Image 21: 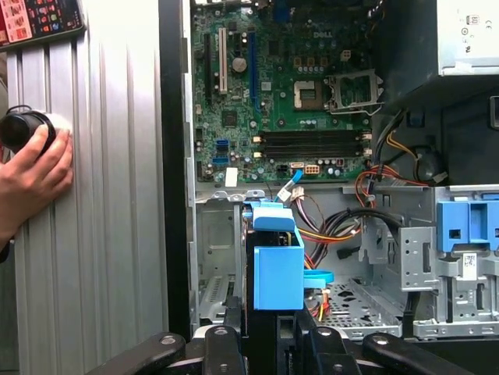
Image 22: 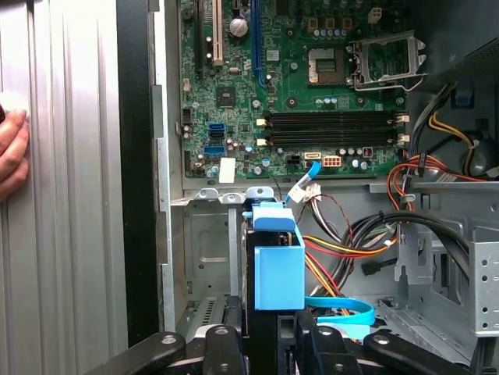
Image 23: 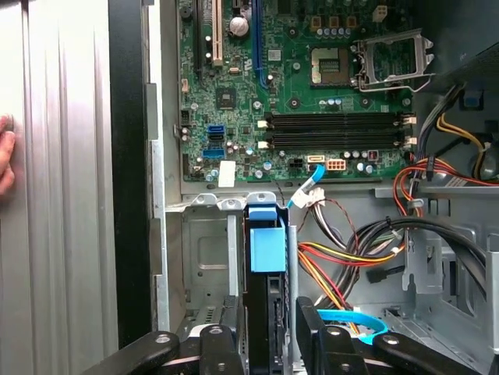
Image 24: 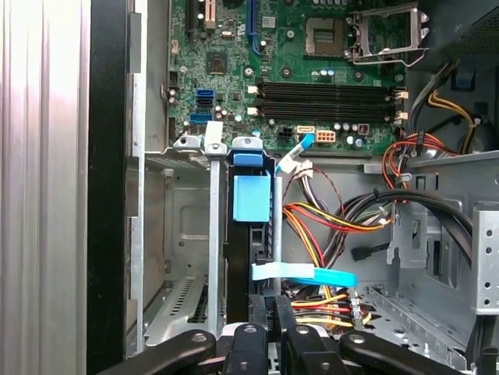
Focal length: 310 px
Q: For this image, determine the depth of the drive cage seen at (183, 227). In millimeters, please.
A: The drive cage seen at (183, 227) sits about 331 millimetres away.
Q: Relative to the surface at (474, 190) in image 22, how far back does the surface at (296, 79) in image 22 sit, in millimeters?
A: 101 millimetres more distance.
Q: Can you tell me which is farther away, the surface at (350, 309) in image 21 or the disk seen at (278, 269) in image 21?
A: The surface at (350, 309) in image 21, it's more distant.
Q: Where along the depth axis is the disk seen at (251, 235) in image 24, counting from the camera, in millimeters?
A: Roughly 182 millimetres from the viewpoint.
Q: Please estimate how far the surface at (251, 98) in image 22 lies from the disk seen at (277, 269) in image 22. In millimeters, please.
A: Somewhere around 253 millimetres.
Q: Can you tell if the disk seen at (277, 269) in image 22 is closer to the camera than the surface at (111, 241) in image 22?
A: Yep.
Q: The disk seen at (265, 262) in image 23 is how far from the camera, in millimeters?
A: Around 185 millimetres.
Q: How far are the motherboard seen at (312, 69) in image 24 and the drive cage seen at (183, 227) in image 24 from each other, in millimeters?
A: About 213 millimetres apart.
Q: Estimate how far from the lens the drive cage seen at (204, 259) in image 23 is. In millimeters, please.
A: 341 millimetres, roughly.
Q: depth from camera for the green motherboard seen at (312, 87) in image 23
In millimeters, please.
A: Depth: 325 millimetres.
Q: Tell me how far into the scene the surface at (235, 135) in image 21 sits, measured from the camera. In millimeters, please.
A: 426 millimetres or so.
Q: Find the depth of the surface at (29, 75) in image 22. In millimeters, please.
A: The surface at (29, 75) in image 22 sits about 355 millimetres away.
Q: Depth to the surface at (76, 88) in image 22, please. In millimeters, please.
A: Depth: 355 millimetres.
